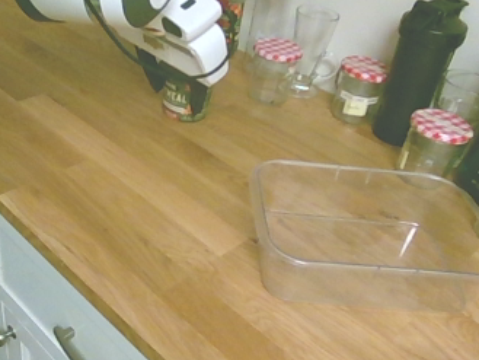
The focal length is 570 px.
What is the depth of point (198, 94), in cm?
81.1
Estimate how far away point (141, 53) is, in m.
0.849
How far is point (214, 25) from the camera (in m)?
0.712
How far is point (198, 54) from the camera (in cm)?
70.9
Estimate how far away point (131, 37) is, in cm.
82.3
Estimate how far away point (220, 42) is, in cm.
71.7
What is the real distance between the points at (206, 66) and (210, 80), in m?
0.026
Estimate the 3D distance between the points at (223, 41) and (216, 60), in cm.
2.5
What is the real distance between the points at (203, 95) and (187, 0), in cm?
16.0
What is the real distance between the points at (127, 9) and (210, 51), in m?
0.156
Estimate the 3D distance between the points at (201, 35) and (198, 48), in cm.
1.7
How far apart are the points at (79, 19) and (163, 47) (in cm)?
17.2
